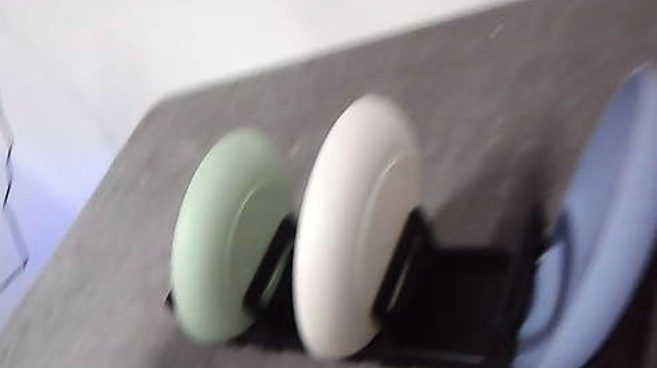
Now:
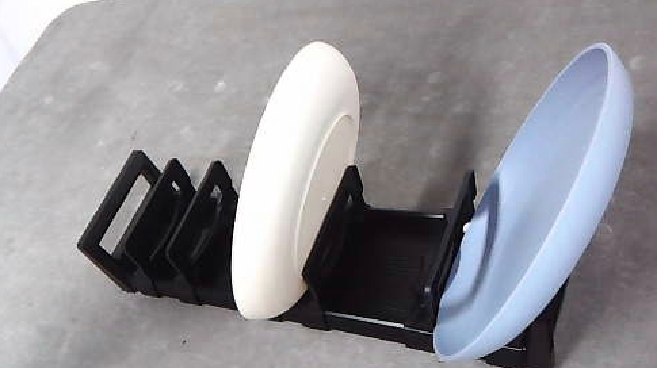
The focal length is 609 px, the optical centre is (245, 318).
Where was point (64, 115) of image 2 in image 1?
[157, 190]
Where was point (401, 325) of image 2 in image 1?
[480, 358]
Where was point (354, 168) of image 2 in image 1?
[417, 212]
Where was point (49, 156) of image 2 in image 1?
[144, 227]
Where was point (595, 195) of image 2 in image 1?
[645, 208]
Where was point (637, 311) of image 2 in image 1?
out of view
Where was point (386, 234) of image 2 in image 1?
[460, 272]
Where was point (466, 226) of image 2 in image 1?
[541, 258]
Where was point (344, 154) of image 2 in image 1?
[405, 199]
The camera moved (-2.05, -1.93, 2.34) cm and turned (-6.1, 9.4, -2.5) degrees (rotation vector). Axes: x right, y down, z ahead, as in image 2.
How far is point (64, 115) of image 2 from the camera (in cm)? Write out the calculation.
Same point in image 1: (157, 190)
Lens distortion: small
With the camera's turn undone = (157, 190) rotated by (6.1, -9.4, 2.5) degrees = (55, 108)
Disparity in x = 55 - 64 = -9 px, too small to triangulate
Depth: about 84.4 cm
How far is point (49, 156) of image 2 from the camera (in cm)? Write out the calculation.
Same point in image 1: (144, 227)
Lens distortion: small
With the camera's turn undone = (144, 227) rotated by (6.1, -9.4, 2.5) degrees = (40, 147)
Disparity in x = 40 - 49 = -9 px, too small to triangulate
Depth: about 80.9 cm
